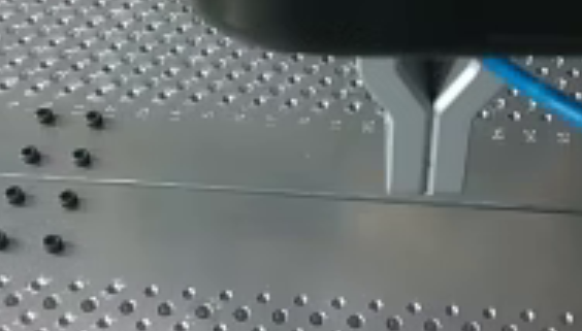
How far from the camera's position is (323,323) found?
494 mm

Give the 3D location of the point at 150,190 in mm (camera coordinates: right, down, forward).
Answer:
(-81, 14, 550)

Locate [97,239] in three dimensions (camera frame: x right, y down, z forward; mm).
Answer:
(-106, 41, 530)

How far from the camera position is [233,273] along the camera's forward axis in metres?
0.51

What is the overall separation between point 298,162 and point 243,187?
3.7cm

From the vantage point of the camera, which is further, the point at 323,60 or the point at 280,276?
the point at 323,60

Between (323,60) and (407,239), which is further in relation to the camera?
(323,60)

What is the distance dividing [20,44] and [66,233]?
6.25 inches

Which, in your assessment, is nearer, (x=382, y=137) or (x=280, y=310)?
(x=280, y=310)

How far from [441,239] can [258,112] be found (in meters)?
0.14

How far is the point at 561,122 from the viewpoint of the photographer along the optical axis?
571 millimetres

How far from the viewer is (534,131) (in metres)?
0.57

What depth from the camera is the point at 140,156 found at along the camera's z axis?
56.6 centimetres

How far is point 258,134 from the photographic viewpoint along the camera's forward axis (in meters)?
0.57

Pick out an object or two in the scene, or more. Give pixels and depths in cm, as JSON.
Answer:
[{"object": "plain solid strip", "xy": [202, 190], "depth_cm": 54.9}]

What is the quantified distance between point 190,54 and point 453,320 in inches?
9.87

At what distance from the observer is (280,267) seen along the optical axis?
514 millimetres

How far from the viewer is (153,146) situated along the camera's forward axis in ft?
1.87
